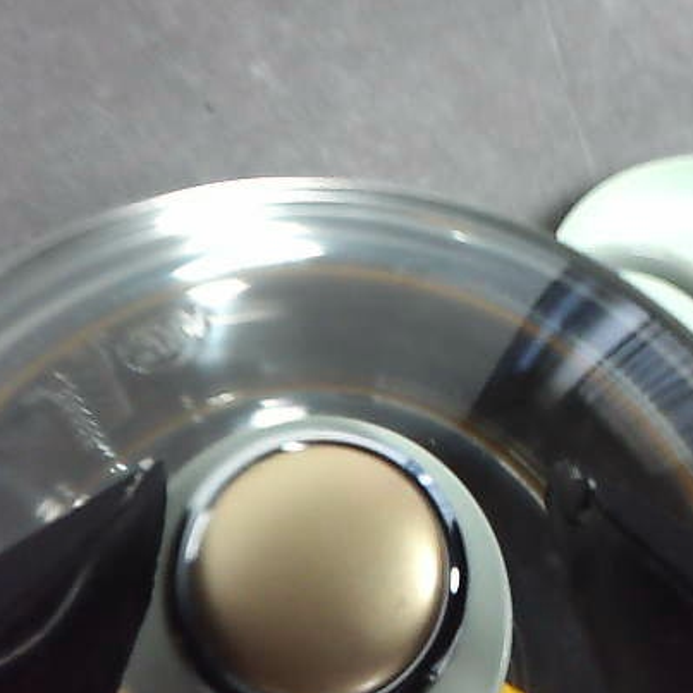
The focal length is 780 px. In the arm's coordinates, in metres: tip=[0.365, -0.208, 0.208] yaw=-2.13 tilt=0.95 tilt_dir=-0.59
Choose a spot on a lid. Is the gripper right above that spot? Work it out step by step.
Lid: pixel (238, 331)
Where the gripper would land: (359, 485)
Error right in the image ≈ -0.033 m
Error up in the image ≈ 0.075 m
Image right, in the arm's axes = (cos(yaw), sin(yaw)) = (cos(-2.13), sin(-2.13)) = (-0.531, -0.848)
Image up, in the arm's axes = (-sin(yaw), cos(yaw)) = (0.848, -0.531)
Move = error right × image right + error up × image up = -0.033 × (-0.531, -0.848) + 0.075 × (0.848, -0.531) = (0.081, -0.012) m
Target = tip + move = (0.365, -0.208) + (0.081, -0.012) = (0.446, -0.220) m
Distance to move = √(0.081² + (-0.012)²) = 0.082 m
Lined up (within 0.02 m)? 0.082 ≥ 0.02, so no
